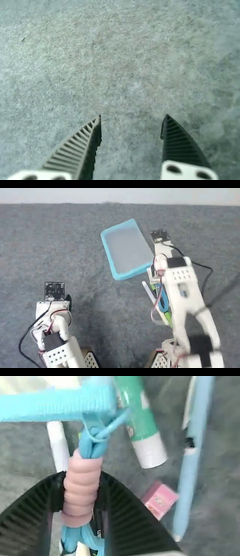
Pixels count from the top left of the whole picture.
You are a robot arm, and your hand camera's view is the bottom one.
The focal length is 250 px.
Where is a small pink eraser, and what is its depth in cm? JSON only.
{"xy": [159, 500], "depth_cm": 18.4}
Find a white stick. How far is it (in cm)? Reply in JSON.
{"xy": [58, 445], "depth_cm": 18.2}
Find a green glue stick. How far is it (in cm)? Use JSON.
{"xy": [135, 411], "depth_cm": 16.9}
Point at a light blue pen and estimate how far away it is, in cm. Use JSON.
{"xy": [193, 439], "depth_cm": 18.3}
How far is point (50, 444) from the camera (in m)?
0.191
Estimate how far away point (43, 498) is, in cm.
10.6
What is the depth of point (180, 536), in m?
0.194
